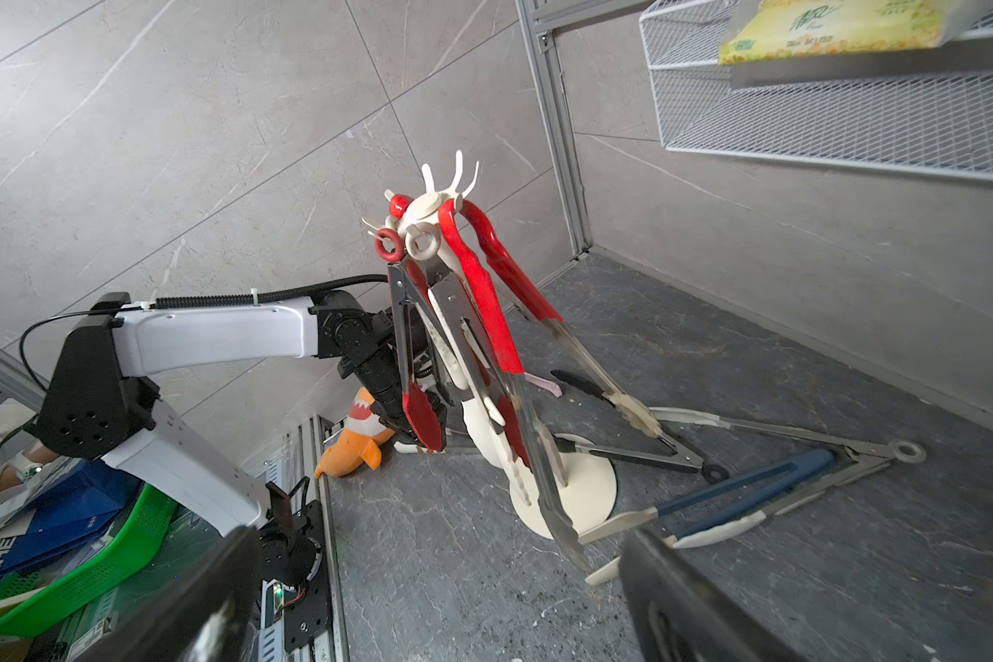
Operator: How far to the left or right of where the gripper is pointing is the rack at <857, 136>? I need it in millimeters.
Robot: 321 right
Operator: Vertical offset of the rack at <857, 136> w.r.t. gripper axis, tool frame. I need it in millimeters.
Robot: 86 up
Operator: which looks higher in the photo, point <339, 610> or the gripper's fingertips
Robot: the gripper's fingertips
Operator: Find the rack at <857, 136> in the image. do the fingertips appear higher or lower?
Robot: lower
